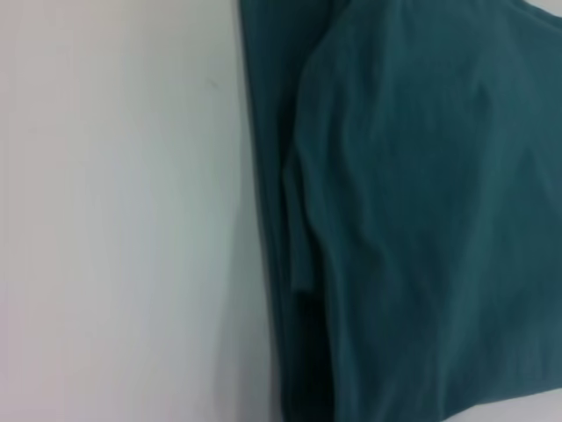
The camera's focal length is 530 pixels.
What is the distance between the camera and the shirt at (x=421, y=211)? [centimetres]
22.4 centimetres
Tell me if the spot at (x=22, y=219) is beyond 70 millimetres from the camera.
yes
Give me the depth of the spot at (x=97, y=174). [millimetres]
169 millimetres
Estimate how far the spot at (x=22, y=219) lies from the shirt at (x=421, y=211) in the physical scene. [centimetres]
15.0 centimetres
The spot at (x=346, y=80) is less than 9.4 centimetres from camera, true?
no
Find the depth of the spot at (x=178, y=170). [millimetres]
186 millimetres
